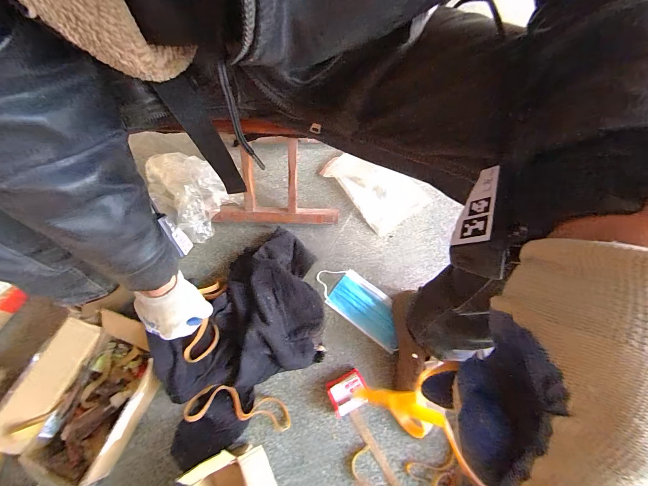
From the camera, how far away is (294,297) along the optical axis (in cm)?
55.8

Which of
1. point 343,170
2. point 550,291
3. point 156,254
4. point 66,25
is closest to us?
point 550,291

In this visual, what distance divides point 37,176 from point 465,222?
339mm

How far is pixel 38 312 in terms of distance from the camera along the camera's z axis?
595 mm

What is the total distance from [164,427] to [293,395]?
0.770 ft

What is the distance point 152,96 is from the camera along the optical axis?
1.008 ft

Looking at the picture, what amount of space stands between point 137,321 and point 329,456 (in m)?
0.414

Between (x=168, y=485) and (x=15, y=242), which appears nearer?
(x=15, y=242)

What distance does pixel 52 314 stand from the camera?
0.599 meters

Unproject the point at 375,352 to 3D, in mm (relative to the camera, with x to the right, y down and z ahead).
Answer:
(102, 215, 588)

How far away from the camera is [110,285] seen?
530 mm

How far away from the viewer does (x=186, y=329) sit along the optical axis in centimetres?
46.8

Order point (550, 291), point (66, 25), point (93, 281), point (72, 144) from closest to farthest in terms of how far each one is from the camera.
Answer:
point (550, 291)
point (66, 25)
point (72, 144)
point (93, 281)

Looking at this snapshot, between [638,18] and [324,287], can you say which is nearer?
[638,18]

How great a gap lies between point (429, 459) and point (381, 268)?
35.4 cm

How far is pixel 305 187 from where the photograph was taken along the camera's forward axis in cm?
72.5

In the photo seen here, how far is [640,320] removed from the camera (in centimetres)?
9.5

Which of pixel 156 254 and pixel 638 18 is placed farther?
pixel 156 254

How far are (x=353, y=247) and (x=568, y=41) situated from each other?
513 millimetres

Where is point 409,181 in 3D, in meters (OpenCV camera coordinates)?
(0.209, -0.149, 0.730)

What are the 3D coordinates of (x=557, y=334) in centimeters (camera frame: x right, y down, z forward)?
(8.5, 3.4, 11.0)

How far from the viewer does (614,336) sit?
96mm

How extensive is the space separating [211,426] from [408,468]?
0.350m
